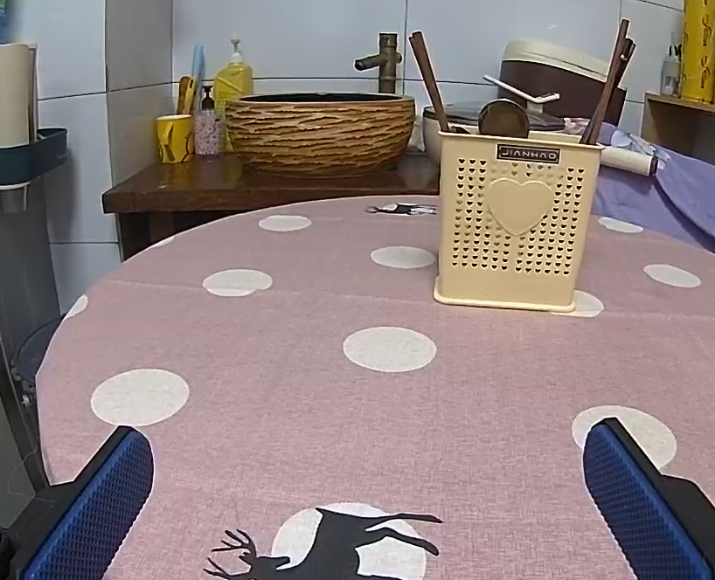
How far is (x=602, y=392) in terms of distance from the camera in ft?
1.140

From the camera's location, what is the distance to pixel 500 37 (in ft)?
4.025

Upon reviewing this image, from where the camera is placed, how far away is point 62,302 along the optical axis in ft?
3.415

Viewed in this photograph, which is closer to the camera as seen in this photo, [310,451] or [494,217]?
[310,451]

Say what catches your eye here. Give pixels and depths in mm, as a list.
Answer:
- woven basin (319, 133): 895 mm
- cream perforated utensil holder (516, 231): 445 mm
- round pink polka-dot table (459, 384): 363 mm

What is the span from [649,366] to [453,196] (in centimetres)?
21.6

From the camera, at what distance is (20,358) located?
833 mm

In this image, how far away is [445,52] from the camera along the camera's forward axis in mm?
1242

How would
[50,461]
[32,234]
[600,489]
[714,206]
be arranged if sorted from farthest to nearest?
[32,234] → [714,206] → [50,461] → [600,489]

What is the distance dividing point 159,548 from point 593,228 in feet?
2.246

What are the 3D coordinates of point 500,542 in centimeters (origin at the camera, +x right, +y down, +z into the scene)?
(6.8, 12.3, 23.4)

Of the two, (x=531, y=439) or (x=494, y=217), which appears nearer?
(x=531, y=439)

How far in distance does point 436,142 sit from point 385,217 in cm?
30.2

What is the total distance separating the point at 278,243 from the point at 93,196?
1.795ft

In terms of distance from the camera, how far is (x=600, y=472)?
10.1 cm

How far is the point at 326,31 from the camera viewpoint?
1212 millimetres

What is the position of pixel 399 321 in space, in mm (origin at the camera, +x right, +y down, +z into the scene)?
(36, 27, 452)

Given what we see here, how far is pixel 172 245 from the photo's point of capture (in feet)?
2.052
